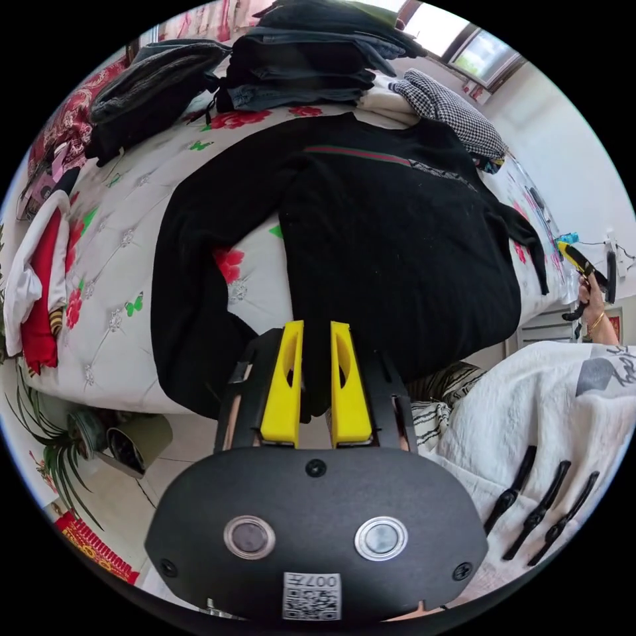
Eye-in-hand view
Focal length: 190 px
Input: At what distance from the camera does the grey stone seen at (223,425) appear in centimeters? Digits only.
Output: grey stone not visible
Input: Can the camera see the black long sleeve right now?
Output: yes
Input: Where along the depth axis is the point at (207,196), counting from the camera in centimeters? Digits only.
Output: 19.6
